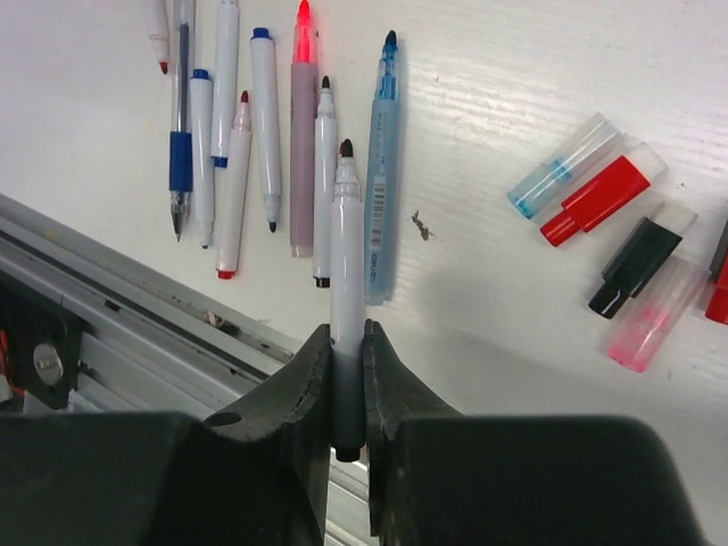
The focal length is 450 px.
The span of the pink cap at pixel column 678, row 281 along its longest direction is 38mm.
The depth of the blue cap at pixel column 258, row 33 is 192mm.
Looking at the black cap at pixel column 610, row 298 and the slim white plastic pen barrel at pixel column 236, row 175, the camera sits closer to the black cap.
